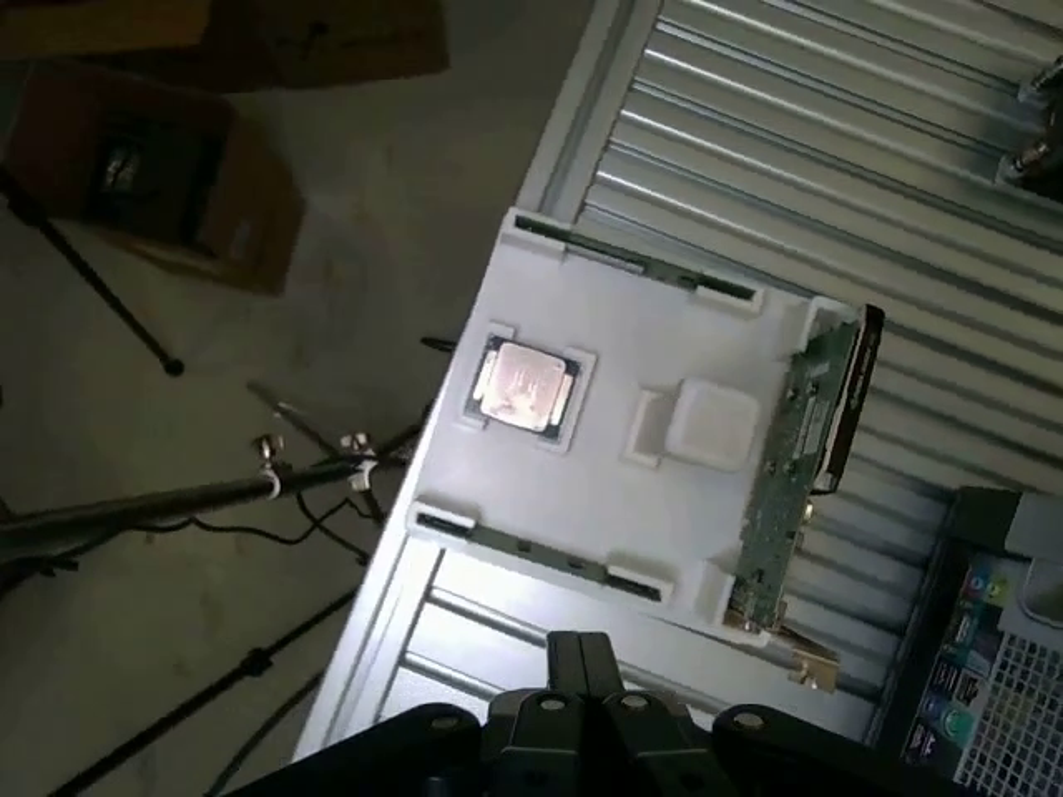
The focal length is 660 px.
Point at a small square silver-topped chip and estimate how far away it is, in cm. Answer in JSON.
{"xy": [522, 386], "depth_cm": 35.5}
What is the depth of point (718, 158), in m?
0.384
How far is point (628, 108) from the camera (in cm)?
38.6
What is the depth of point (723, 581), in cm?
33.2
